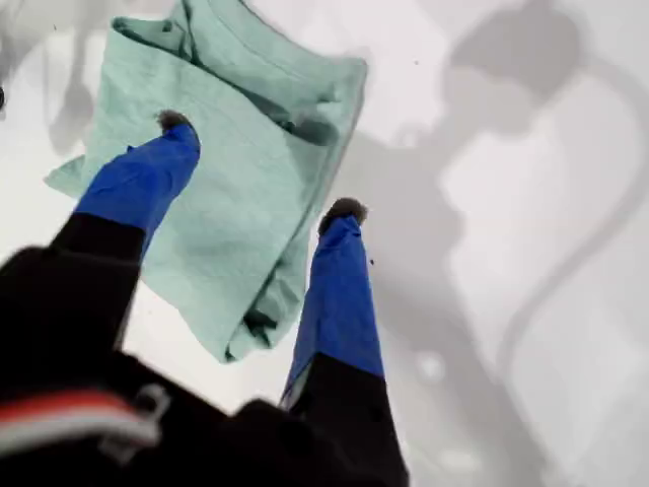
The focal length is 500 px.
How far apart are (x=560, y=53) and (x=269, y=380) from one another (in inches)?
9.80

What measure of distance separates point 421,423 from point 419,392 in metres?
0.02

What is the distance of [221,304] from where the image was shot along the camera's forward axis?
13.40 inches

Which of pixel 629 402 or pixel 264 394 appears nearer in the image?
pixel 629 402

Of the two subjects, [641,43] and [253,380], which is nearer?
[641,43]

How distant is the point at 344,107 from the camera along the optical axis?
26.2 cm

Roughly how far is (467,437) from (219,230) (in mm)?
196

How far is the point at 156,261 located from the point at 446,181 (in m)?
0.22

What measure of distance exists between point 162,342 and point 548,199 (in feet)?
0.93

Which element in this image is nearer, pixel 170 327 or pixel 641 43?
pixel 641 43

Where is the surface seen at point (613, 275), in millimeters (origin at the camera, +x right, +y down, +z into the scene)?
(131, 14, 226)

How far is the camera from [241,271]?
328 millimetres

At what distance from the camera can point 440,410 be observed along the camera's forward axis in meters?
0.28

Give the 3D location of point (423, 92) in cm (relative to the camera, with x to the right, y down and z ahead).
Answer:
(5.2, -7.6, 25.2)

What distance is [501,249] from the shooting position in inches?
9.68

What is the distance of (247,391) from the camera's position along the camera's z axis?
339 millimetres

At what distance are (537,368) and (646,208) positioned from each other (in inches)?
3.53

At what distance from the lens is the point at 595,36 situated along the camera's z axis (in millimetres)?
211

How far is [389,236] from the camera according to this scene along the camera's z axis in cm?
27.3

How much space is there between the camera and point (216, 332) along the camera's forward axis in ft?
1.13

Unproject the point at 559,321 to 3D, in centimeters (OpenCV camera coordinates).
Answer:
(11.4, 3.7, 23.9)
